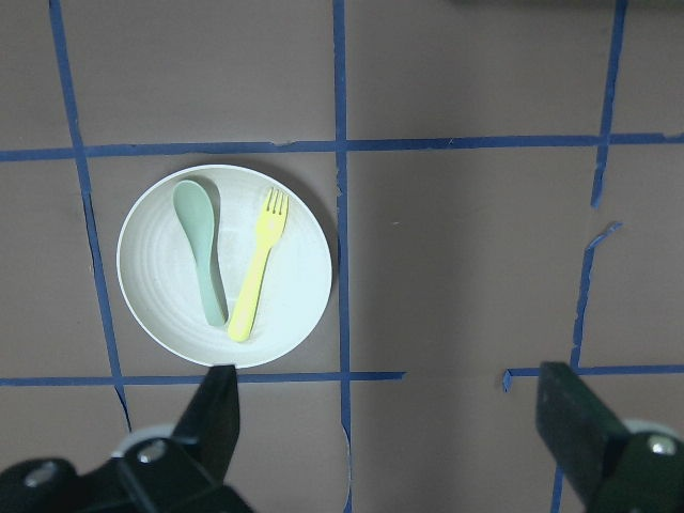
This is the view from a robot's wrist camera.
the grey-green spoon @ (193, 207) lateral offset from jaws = Left by 165 mm.
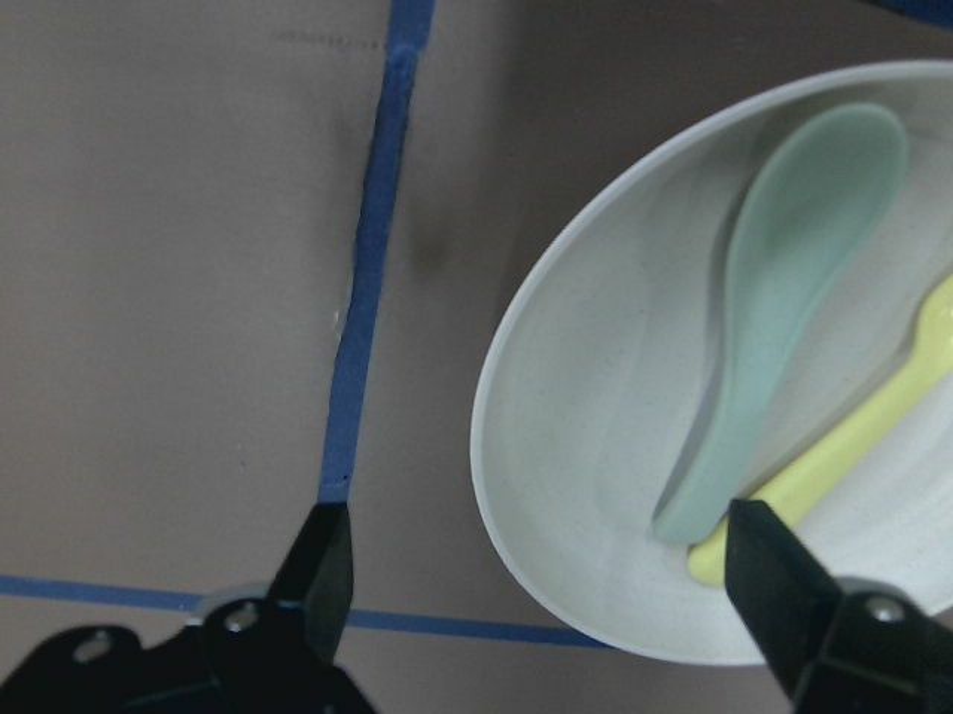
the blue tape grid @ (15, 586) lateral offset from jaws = Left by 178 mm.
